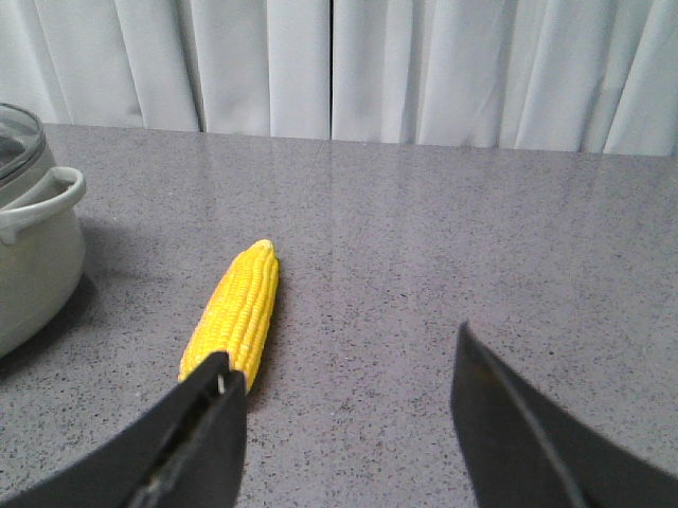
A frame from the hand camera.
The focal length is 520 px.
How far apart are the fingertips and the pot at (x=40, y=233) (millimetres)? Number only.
338

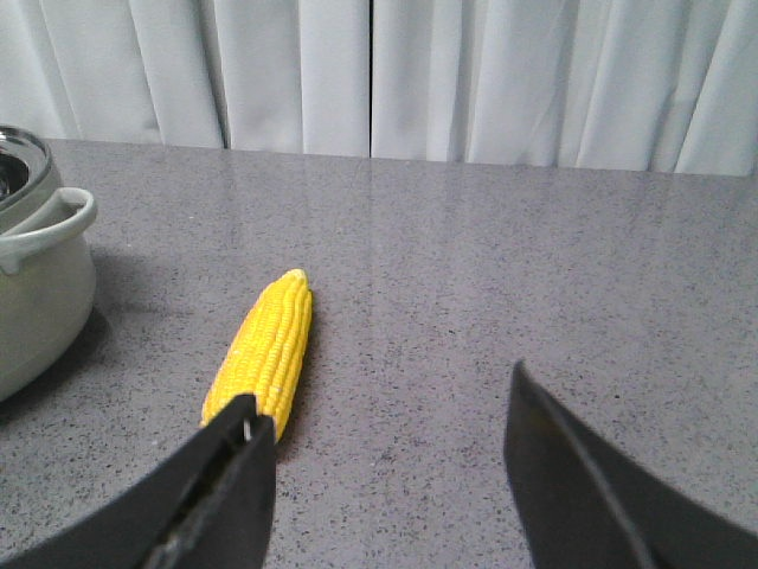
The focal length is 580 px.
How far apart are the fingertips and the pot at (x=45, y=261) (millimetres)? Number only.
337

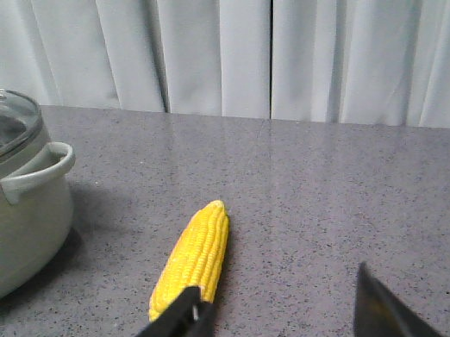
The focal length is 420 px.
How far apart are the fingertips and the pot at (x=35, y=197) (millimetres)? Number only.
339

